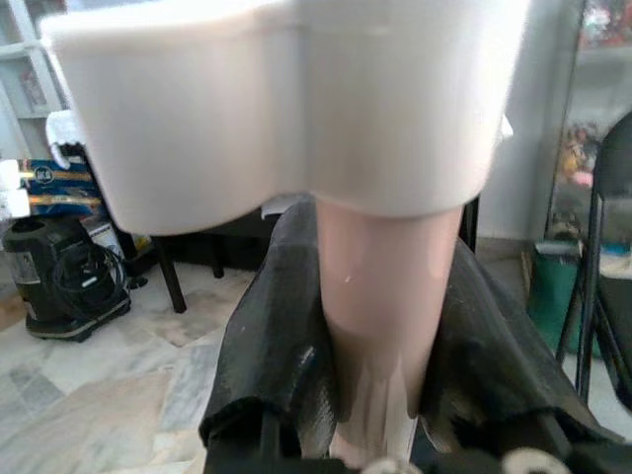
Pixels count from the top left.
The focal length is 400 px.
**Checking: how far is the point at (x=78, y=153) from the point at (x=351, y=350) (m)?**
It comes to 1.545 m.

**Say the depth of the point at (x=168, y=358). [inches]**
I'd say 47.0 in.

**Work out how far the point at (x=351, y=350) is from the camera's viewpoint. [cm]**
The depth is 6.1 cm.

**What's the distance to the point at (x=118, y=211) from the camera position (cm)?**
Depth: 6.5 cm.

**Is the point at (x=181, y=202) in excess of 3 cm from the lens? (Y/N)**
Y

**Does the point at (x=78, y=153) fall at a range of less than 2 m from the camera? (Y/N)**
Y

